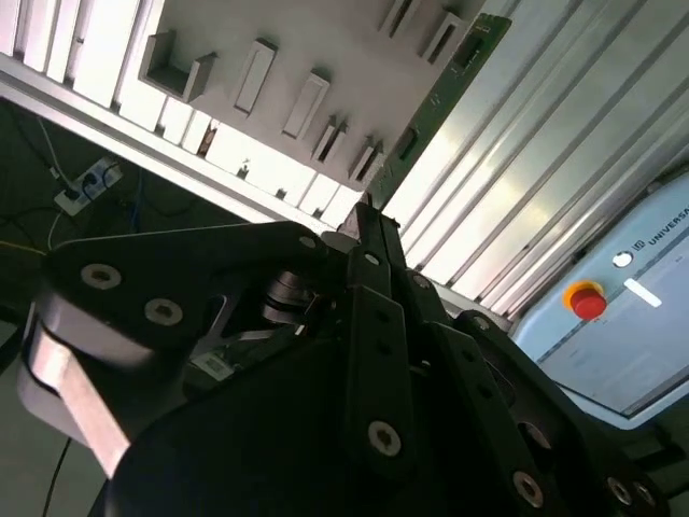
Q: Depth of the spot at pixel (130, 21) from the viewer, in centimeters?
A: I'd say 32.8 cm.
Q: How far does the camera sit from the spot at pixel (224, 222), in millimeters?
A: I'd say 1341 mm.
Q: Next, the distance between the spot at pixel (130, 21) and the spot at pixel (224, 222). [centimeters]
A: Around 103.6 cm, point to point.
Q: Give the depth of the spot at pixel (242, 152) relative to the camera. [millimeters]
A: The depth is 382 mm.
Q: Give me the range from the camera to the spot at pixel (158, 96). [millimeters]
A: About 355 mm.
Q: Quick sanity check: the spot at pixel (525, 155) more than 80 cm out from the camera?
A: no
